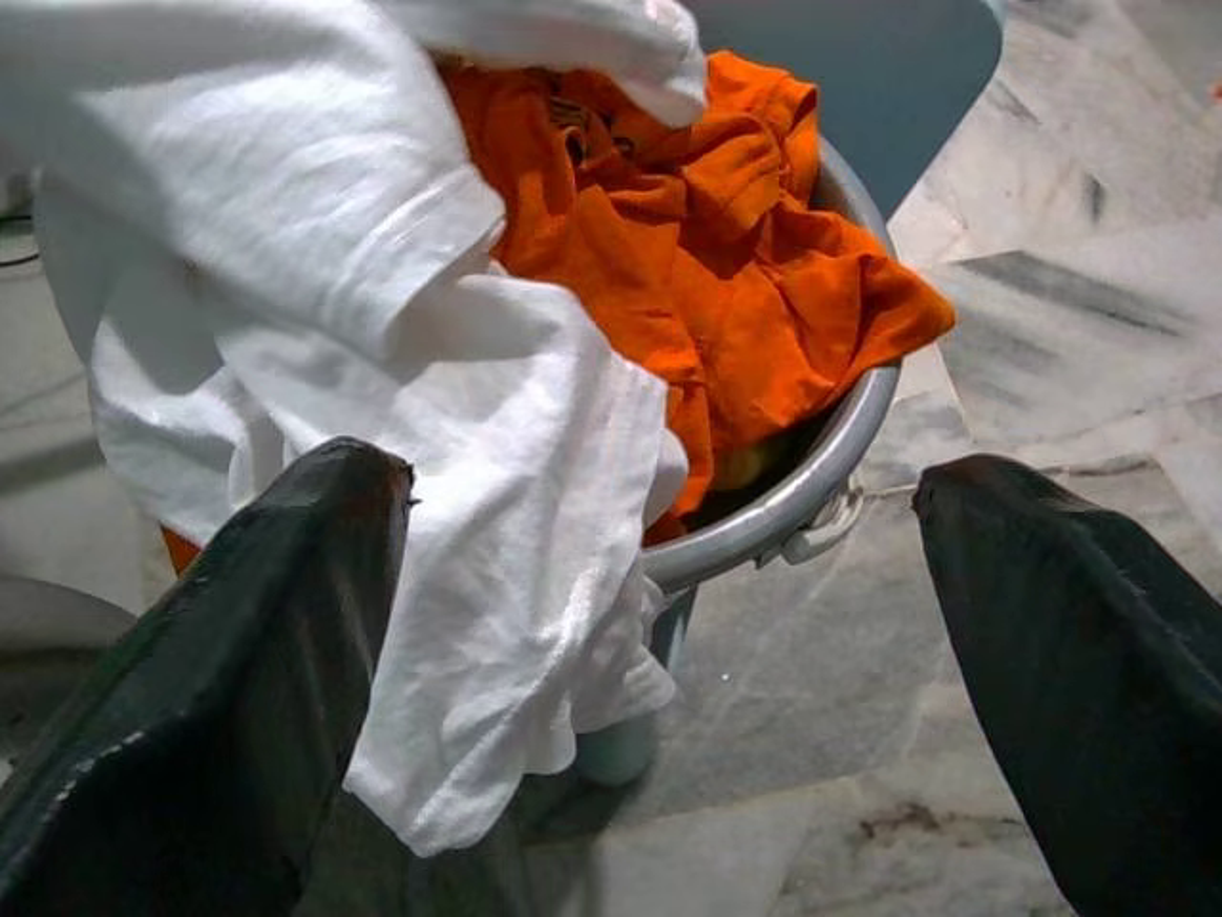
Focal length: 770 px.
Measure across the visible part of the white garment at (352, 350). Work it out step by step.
Physical size ≈ 12.9 cm
Endpoints: (132, 487), (492, 264)
Size in pixels = √((492 - 132)² + (487 - 264)²) = 423 px
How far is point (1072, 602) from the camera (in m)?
0.070
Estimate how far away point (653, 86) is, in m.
0.300
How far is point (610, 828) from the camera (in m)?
0.736
